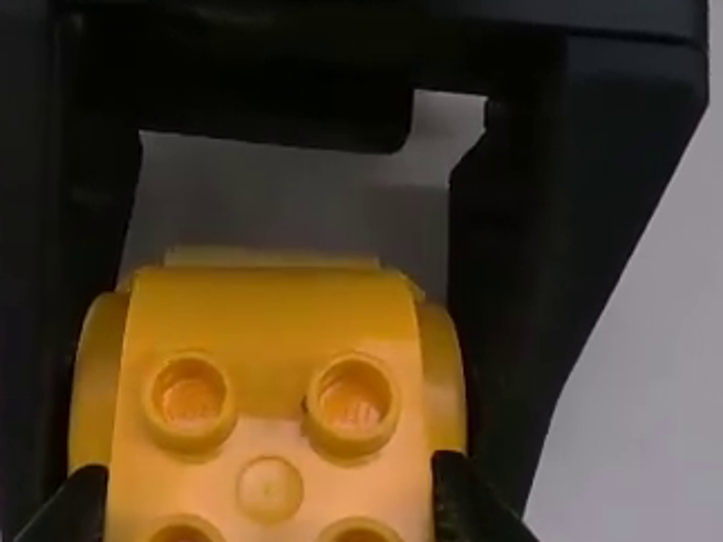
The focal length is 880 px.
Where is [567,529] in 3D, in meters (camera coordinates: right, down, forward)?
(0.033, 0.041, 0.149)

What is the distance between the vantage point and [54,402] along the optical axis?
0.116m

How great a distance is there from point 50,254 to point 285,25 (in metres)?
0.042

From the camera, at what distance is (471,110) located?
0.630ft

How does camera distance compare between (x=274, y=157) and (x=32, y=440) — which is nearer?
(x=32, y=440)

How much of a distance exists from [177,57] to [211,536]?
0.082 meters

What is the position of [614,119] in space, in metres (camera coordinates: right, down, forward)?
(0.030, -0.018, 0.106)

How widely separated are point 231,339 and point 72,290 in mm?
36

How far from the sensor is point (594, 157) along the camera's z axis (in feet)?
0.352

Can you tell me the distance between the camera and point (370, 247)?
0.172 metres

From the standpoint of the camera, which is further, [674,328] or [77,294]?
[674,328]

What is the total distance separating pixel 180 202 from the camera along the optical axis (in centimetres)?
17.1

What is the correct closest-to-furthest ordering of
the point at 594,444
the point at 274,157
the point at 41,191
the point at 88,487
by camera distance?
the point at 88,487
the point at 41,191
the point at 594,444
the point at 274,157

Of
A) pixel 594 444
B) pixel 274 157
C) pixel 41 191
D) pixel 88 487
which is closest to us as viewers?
pixel 88 487

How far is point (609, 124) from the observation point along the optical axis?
10.6cm

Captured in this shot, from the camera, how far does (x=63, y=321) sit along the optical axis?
116 mm

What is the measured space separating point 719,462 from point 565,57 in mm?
86

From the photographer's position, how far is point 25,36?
0.332ft

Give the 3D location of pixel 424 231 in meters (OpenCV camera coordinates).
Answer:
(0.012, -0.008, 0.175)

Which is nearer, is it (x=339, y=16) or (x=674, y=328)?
(x=339, y=16)

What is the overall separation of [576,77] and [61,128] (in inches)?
2.50

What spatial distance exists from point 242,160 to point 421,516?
0.104 metres

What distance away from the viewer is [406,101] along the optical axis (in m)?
0.153
